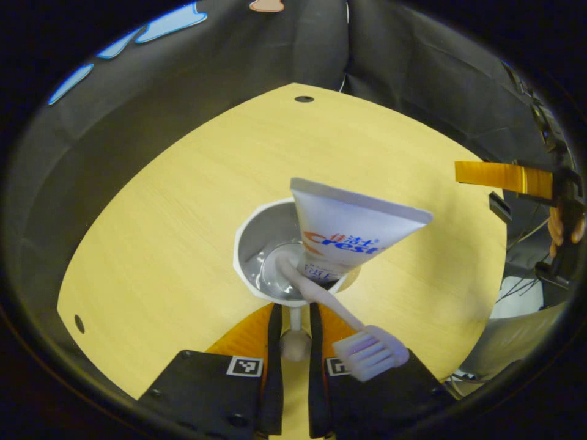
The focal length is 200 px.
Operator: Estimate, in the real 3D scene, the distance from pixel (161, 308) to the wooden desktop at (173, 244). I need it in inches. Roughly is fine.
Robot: Estimated: 4 inches.
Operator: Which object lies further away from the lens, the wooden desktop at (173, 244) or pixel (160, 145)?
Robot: Pixel (160, 145) is further away.
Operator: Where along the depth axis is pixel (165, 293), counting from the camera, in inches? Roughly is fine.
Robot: Roughly 8 inches from the viewpoint.
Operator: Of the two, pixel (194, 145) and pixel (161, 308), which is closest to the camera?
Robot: Pixel (161, 308) sits closer.
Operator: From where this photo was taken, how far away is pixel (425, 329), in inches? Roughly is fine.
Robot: Somewhere near 7 inches.
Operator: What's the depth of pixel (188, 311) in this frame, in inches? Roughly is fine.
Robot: 8 inches or so.
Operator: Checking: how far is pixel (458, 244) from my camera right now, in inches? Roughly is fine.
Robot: 9 inches from the camera.
